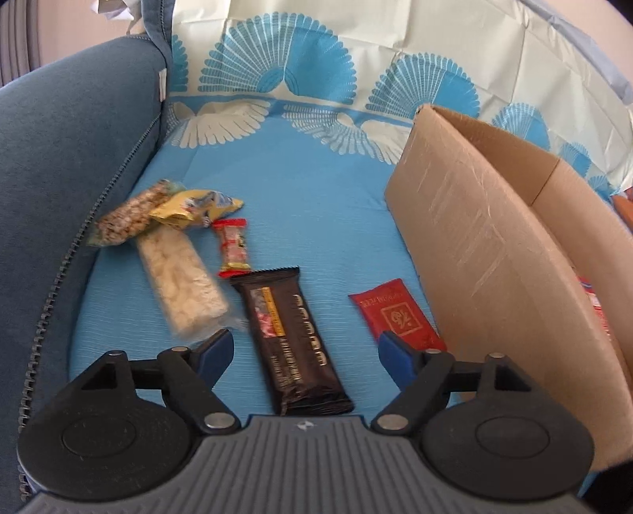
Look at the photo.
The front-to-back separation from pixel x=199, y=235 back to pixel x=535, y=215 is 4 inches.
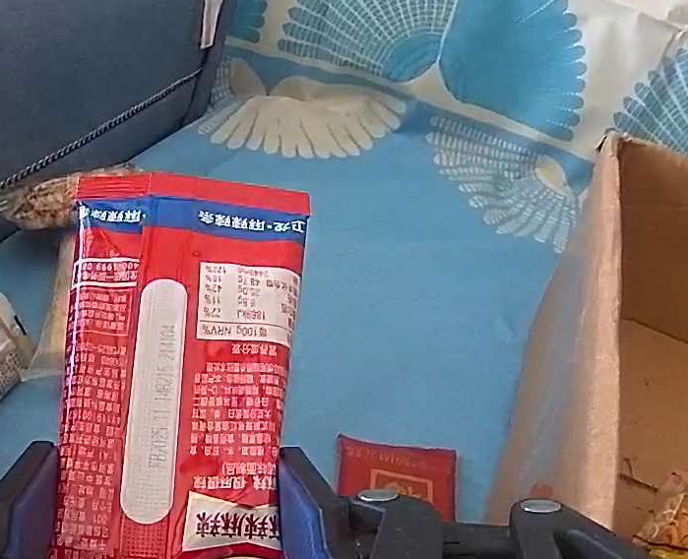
The front-to-back separation from pixel x=487, y=443 back to pixel x=411, y=100 is 10 inches.
